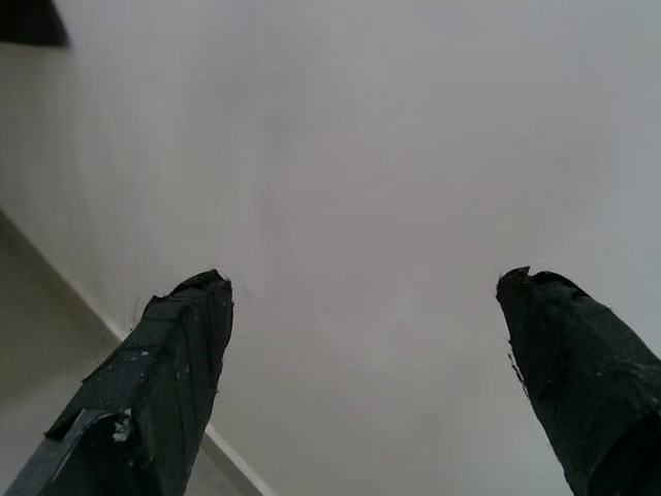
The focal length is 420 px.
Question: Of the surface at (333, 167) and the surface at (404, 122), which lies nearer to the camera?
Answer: The surface at (404, 122).

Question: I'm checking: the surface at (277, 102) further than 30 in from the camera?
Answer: No.

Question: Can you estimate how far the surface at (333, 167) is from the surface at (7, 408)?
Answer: 32.1 in.

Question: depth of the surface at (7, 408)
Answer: 30.0 in.

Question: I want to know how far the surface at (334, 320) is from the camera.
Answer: 16.1 in.

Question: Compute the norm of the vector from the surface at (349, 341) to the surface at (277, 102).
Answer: 9.0 in.

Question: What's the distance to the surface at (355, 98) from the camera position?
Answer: 12.0 in.

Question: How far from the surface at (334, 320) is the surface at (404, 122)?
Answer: 8.1 in.

